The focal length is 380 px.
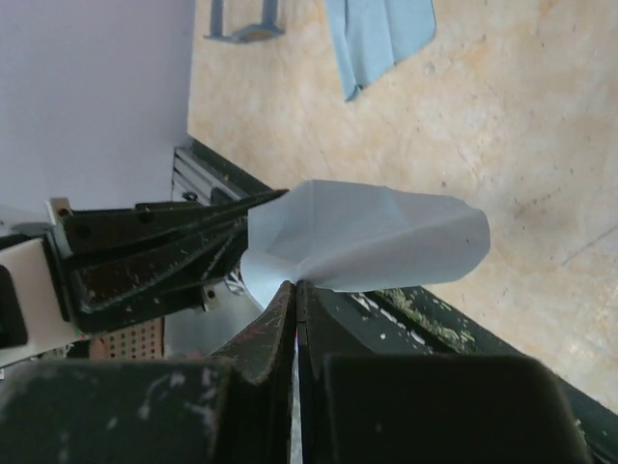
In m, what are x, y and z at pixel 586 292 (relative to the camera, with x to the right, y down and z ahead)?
(0.164, 0.034, 0.220)

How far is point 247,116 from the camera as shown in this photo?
0.525 meters

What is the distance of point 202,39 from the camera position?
62.2 centimetres

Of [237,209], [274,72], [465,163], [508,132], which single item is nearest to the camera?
[237,209]

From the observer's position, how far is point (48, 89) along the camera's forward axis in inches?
23.99

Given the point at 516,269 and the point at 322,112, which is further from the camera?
the point at 322,112

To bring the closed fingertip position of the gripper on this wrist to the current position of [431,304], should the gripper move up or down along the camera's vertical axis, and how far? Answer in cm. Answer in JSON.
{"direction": "down", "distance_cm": 4.0}

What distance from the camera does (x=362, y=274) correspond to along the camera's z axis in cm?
16.6

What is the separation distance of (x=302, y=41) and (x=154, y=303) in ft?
1.071

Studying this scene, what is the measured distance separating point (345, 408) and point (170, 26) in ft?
2.581

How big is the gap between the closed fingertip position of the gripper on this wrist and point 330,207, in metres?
0.059

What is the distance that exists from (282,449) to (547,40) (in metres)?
0.266

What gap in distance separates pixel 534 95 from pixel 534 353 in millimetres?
166

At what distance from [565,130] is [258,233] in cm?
19.0

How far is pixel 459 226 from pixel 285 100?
32.4cm

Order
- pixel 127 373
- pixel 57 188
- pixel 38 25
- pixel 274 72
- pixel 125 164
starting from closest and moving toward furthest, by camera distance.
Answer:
pixel 127 373 → pixel 274 72 → pixel 38 25 → pixel 57 188 → pixel 125 164

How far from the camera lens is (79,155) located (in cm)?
67.5

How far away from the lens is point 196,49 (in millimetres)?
645

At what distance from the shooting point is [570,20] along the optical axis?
21.5 cm

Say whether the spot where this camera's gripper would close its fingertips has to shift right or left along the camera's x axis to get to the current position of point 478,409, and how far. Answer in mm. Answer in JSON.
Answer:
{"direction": "right", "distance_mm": 18}

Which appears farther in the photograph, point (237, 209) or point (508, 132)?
point (508, 132)

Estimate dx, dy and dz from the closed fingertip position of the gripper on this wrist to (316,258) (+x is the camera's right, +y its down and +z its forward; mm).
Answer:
(7, -10, 18)

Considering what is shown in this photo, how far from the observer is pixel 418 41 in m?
0.295

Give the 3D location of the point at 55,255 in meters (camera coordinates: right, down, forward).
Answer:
(-0.128, 0.010, 0.190)

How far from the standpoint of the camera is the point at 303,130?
1.393 ft

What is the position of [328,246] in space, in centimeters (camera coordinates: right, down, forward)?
(0.9, 0.6, 17.7)

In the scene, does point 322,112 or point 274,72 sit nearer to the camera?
point 322,112
